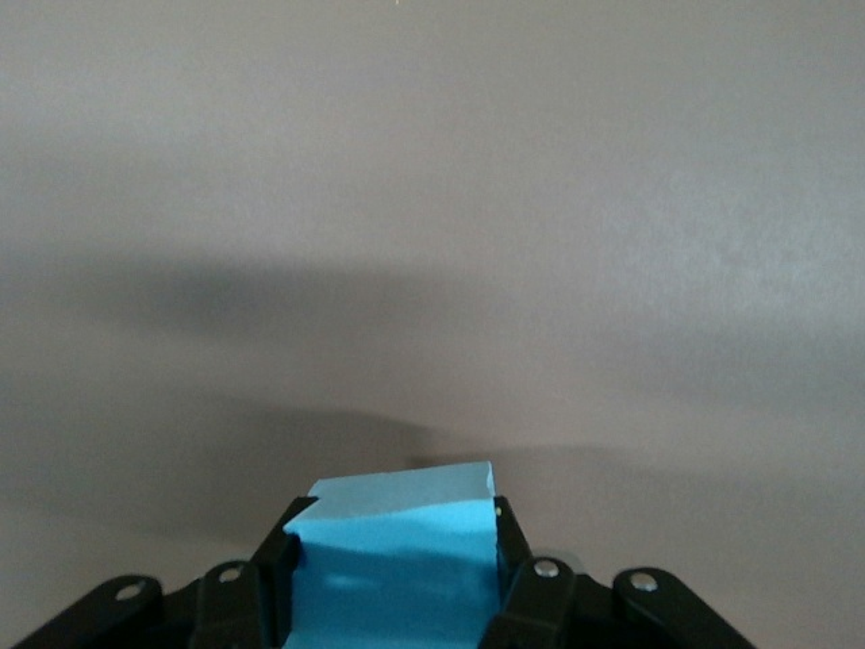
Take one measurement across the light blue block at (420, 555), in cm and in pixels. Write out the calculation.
Real span ≈ 4.9 cm
Opposite edges: (302, 557), (495, 555)
Apparent span = √((495 - 302)² + (557 - 555)²) = 193 px
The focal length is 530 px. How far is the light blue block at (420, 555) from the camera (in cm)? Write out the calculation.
Distance = focal length · real span / apparent span = 530 · 4.9 / 193 = 13.5 cm
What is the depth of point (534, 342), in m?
0.220
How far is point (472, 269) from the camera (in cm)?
22.0
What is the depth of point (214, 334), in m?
0.238
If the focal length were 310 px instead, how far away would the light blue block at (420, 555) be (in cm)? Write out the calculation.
Distance = focal length · real span / apparent span = 310 · 4.9 / 193 = 7.9 cm
